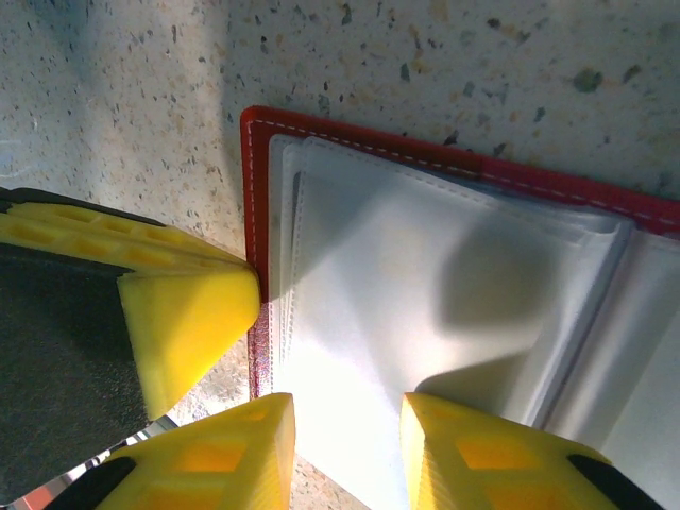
From the lens, pixel <371, 140> is about 84 millimetres away.
Looking through the camera, pixel <316, 43> is about 87 millimetres away.
Pixel <371, 140> and pixel <107, 414> are 81 millimetres apart.
Along the camera's viewing axis, pixel <143, 208> is 159 millimetres out.
Pixel <107, 414> is at a depth of 89 millimetres.
The range from the camera to pixel <118, 407> is 89 millimetres.
Measured in 3D, the distance from pixel <143, 208> to pixel <69, 88> is 58 millimetres.
